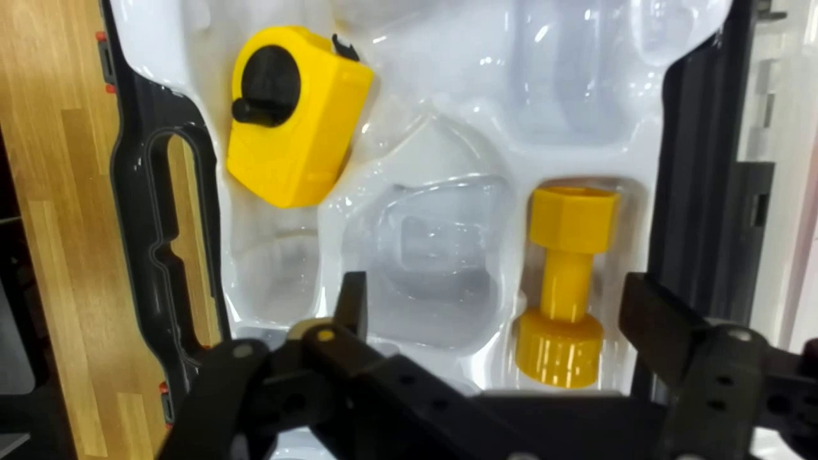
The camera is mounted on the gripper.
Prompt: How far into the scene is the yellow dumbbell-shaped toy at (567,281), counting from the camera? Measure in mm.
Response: Looking through the camera, the yellow dumbbell-shaped toy at (567,281) is about 150 mm away.

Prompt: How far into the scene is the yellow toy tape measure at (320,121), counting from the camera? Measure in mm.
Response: Looking through the camera, the yellow toy tape measure at (320,121) is about 165 mm away.

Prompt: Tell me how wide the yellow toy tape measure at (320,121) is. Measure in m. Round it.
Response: The width of the yellow toy tape measure at (320,121) is 0.04 m.

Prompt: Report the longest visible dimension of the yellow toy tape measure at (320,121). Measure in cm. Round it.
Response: The object referred to as the yellow toy tape measure at (320,121) is roughly 6 cm long.

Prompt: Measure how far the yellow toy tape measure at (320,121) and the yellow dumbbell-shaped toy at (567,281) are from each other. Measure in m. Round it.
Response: A string stretched from the yellow toy tape measure at (320,121) to the yellow dumbbell-shaped toy at (567,281) would measure 0.10 m.

